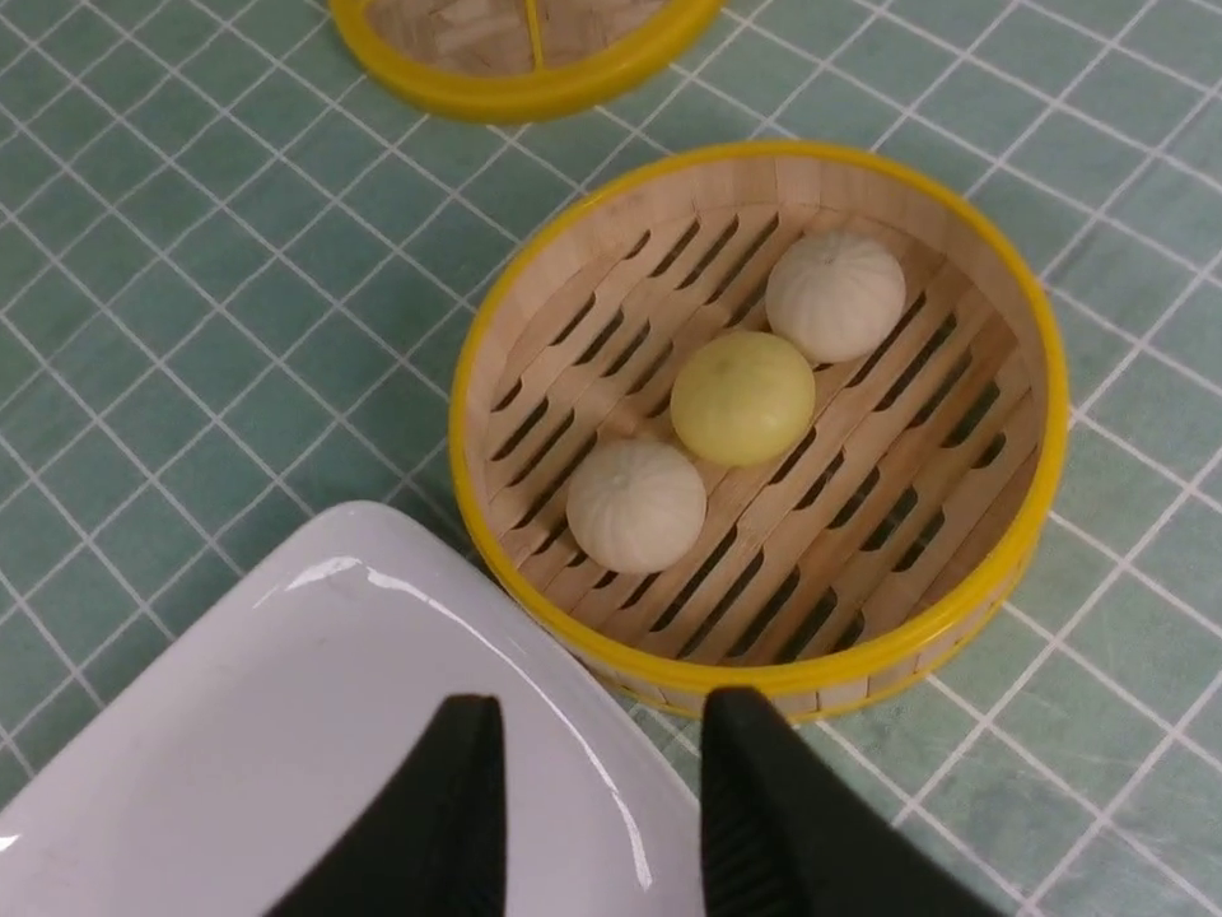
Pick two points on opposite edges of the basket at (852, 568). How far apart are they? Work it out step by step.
True size ≈ 22.1 cm
Opposite edges: (554, 634), (977, 212)
Apparent size = sqrt((977 - 554)^2 + (634 - 212)^2) = 598 px
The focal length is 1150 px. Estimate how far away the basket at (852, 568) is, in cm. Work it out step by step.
Distance = focal length * true size / apparent size = 1150 * 22.1 / 598 = 42.5 cm
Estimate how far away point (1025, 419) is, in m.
0.431
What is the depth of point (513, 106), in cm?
56.8
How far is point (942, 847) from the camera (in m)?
0.406
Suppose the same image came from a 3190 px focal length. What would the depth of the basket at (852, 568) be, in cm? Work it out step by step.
Distance = focal length * true size / apparent size = 3190 * 22.1 / 598 = 117.9 cm
